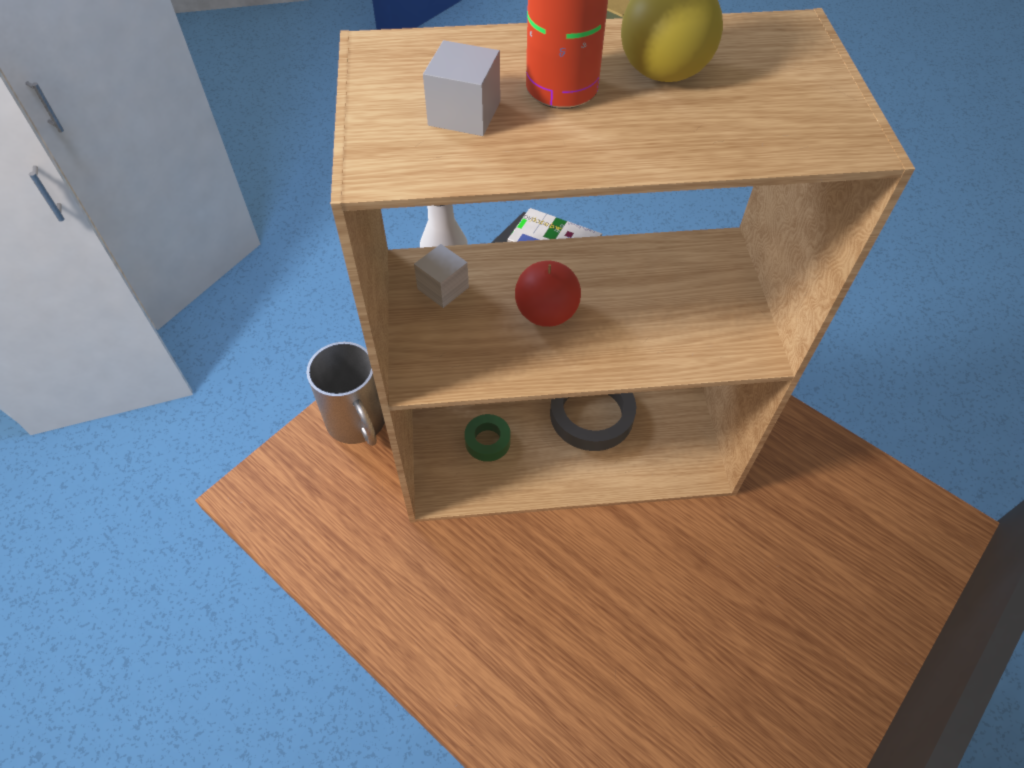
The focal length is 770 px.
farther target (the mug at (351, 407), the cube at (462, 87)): the mug
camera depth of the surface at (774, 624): 84.1 cm
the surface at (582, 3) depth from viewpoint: 48.8 cm
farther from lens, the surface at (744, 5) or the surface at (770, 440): the surface at (744, 5)
